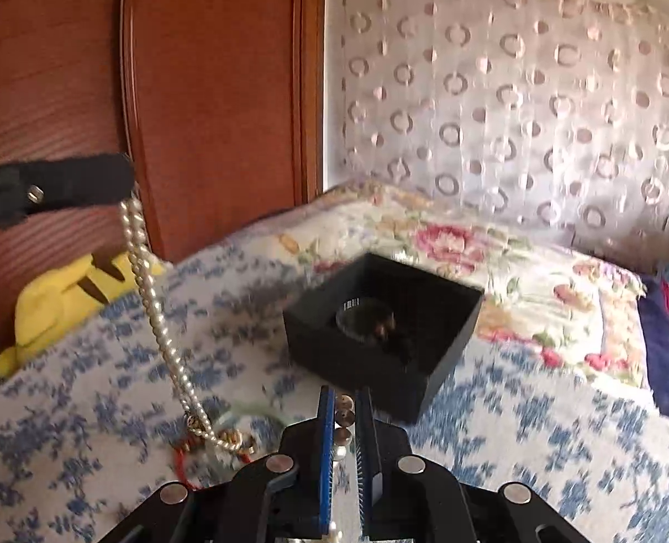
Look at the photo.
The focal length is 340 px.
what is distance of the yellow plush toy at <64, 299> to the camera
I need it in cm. ~50.9 centimeters
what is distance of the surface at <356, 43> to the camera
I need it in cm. ~187.7 centimeters
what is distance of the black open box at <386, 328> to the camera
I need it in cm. ~30.0 centimeters
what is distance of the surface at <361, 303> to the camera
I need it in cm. ~34.6 centimeters
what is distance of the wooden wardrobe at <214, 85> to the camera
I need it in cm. ~92.1 centimeters
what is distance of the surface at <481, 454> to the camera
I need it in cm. ~20.6 centimeters
